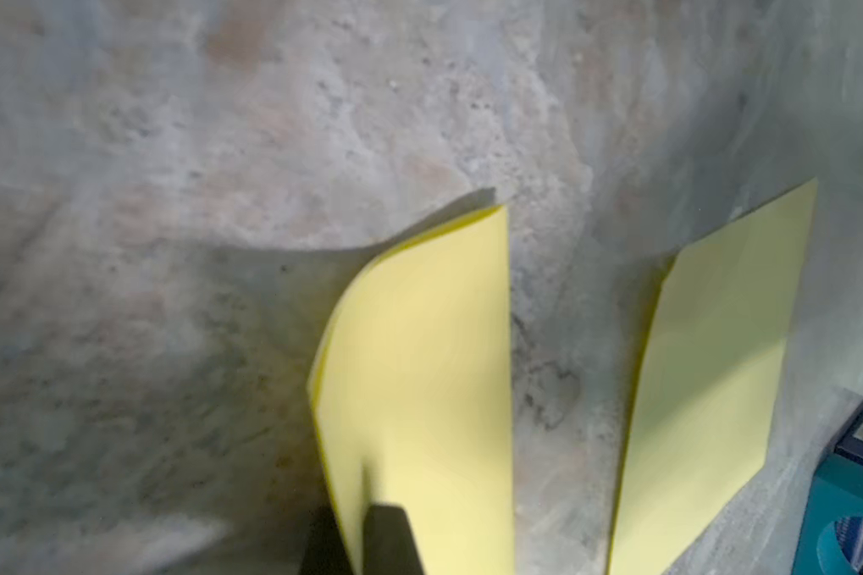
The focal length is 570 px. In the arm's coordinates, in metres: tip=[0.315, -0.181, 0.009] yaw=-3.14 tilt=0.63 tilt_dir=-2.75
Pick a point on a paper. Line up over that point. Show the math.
Paper: pixel (716, 342)
Going straight down, the gripper lands at: (343, 515)
Error right in the image ≈ 0.142 m
Error up in the image ≈ -0.009 m (measured in the arm's xy plane; from this camera angle, the point appears above the landing spot)
Image right, in the arm's axes = (cos(yaw), sin(yaw)) = (cos(-3.14), sin(-3.14)) = (-1.000, -0.002)
Image up, in the arm's axes = (-sin(yaw), cos(yaw)) = (0.002, -1.000)
Move = error right * image right + error up * image up = 0.142 * (-1.000, -0.002) + (-0.009) * (0.002, -1.000) = (-0.142, 0.009) m
Goal = tip + move = (0.315, -0.181) + (-0.142, 0.009) = (0.173, -0.172) m
Distance to move = sqrt((-0.142)^2 + 0.009^2) = 0.142 m
Lined up already (within 0.02 m)? 0.142 >= 0.02, so no
